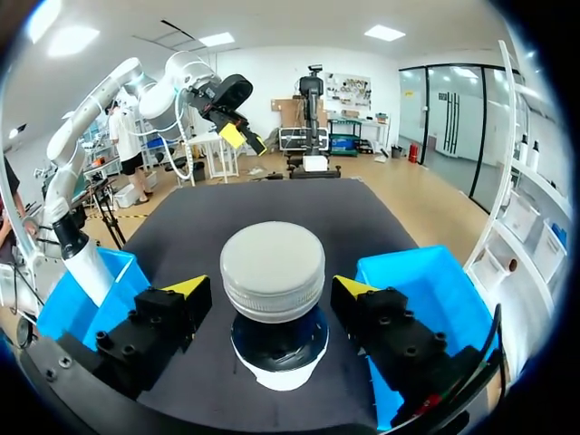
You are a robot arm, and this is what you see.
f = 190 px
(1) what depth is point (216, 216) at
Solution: 0.5 m.
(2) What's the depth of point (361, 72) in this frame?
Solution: 3.2 m.
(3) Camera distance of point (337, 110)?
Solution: 3.7 m.
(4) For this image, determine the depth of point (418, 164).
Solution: 3.3 m.
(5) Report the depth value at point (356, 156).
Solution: 3.6 m.
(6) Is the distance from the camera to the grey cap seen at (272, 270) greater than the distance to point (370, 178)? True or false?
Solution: False.
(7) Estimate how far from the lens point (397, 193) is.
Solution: 2.2 m.
